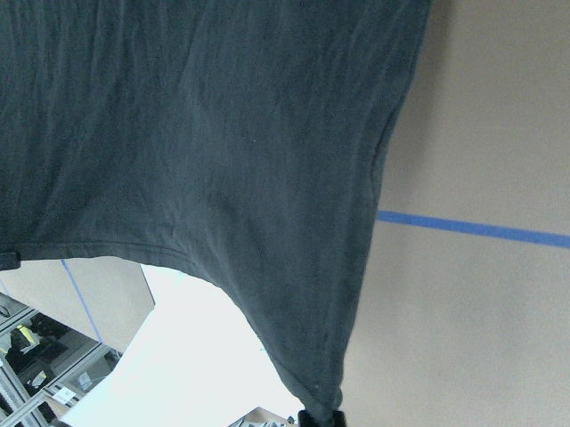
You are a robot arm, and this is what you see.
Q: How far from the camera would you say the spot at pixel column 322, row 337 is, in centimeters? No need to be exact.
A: 20 cm
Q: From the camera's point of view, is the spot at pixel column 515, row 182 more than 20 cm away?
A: yes
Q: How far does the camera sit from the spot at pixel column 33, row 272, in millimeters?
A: 861 mm
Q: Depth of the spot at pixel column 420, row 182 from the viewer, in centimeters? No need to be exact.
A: 31 cm
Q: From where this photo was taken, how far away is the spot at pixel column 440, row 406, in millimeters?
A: 413 mm
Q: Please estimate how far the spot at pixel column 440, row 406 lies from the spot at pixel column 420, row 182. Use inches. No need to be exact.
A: 10 in
